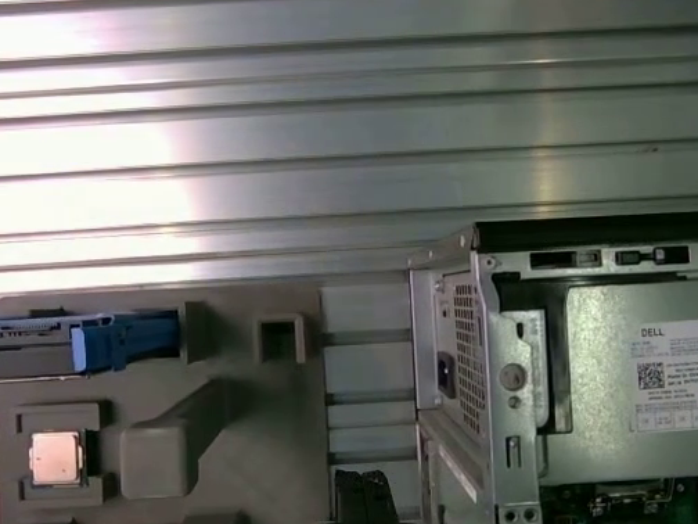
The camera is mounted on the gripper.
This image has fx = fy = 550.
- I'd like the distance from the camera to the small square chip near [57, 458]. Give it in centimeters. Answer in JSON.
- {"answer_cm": 33.4}
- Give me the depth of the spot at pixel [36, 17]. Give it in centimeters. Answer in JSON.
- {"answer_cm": 37.1}
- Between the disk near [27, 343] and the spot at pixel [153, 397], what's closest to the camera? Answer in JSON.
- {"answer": "disk near [27, 343]"}
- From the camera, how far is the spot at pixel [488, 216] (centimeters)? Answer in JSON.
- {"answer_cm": 37.6}
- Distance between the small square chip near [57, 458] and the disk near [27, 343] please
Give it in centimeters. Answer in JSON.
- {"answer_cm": 16.6}
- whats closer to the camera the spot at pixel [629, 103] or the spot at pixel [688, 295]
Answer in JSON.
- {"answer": "spot at pixel [688, 295]"}
